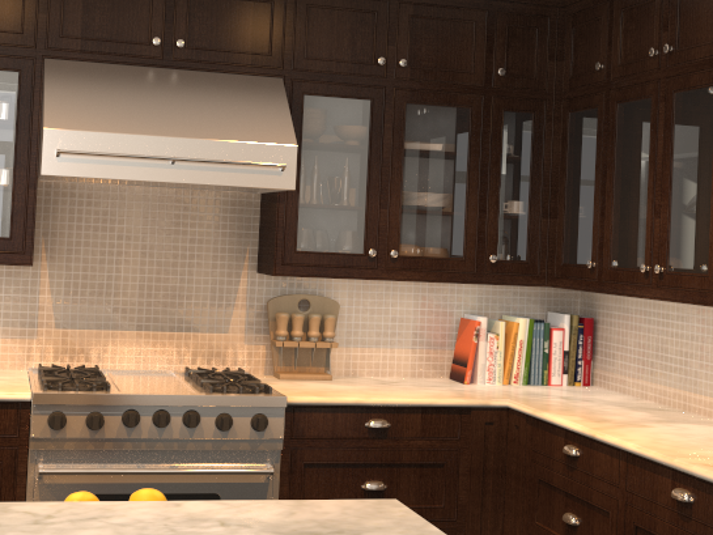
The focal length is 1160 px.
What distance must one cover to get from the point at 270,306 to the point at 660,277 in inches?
62.3

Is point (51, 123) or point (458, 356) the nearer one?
point (51, 123)

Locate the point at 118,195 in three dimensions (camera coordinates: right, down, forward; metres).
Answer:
(-0.98, -0.29, 4.68)

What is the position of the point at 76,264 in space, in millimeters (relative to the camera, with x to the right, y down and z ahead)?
(-1136, -10, 4636)

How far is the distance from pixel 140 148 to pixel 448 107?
1356mm

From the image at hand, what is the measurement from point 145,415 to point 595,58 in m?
2.25

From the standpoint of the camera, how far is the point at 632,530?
370 cm

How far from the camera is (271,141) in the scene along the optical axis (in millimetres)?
4260

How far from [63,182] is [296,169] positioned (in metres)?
1.02

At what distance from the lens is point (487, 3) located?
4806mm

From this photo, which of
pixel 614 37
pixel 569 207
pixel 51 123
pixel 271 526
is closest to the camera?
pixel 271 526

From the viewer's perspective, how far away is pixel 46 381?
4106 millimetres

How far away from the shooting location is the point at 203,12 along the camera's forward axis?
14.6 feet

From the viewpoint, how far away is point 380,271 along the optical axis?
4710 mm

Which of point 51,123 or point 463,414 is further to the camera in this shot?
point 463,414

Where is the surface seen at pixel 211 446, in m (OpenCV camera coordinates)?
(-0.52, 0.64, 4.18)

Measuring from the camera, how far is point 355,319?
5.00 meters

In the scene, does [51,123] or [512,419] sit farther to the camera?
[512,419]

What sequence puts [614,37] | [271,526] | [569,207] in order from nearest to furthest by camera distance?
[271,526], [614,37], [569,207]

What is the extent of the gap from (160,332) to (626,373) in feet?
6.38

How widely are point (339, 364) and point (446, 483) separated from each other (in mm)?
759

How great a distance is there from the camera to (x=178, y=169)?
4150 millimetres

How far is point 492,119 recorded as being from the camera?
4.84 meters
